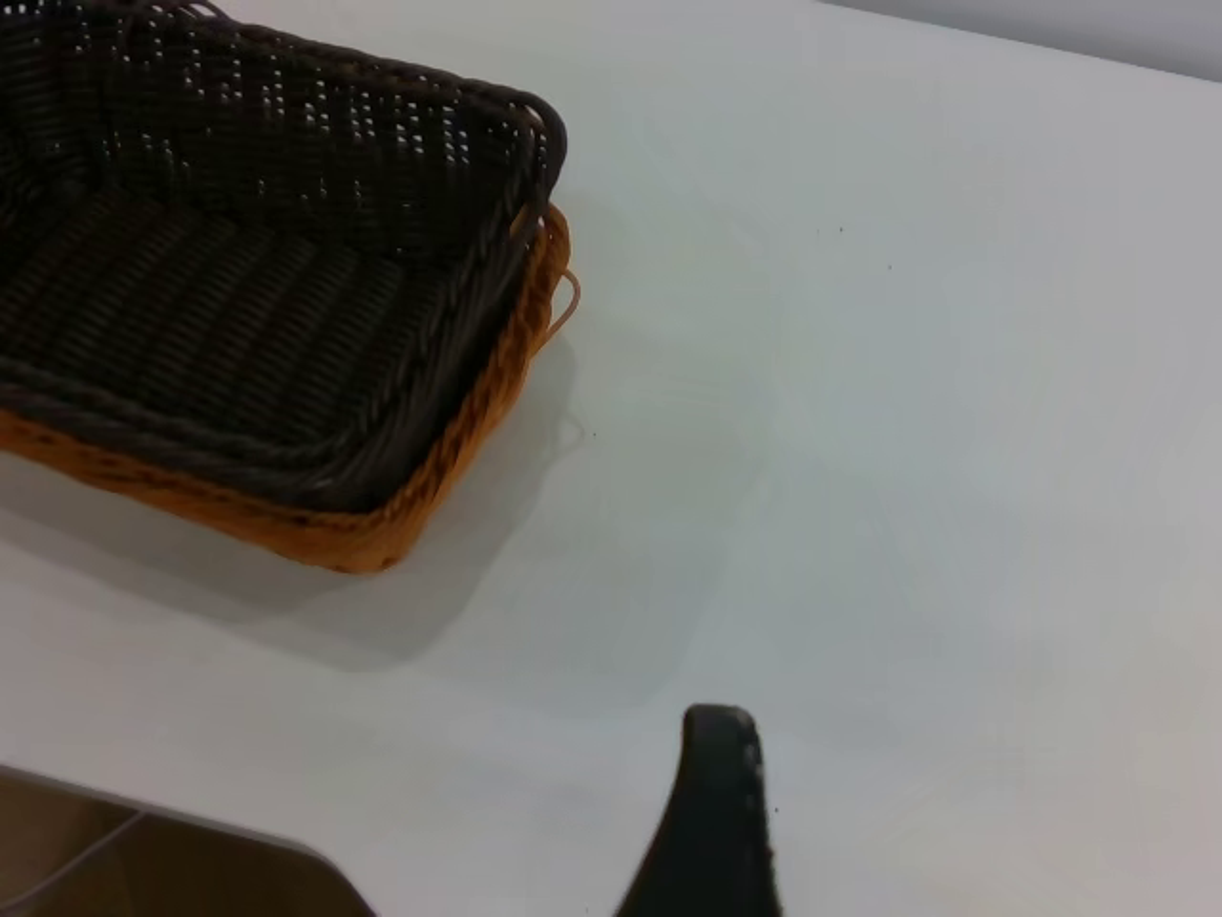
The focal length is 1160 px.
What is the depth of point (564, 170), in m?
0.662
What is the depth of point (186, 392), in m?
0.517
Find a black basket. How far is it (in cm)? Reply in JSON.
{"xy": [230, 287], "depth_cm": 55.2}
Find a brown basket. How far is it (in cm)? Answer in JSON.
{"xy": [413, 507], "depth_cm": 43.2}
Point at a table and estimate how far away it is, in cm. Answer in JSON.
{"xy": [919, 344], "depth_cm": 60.6}
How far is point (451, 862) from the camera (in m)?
0.458
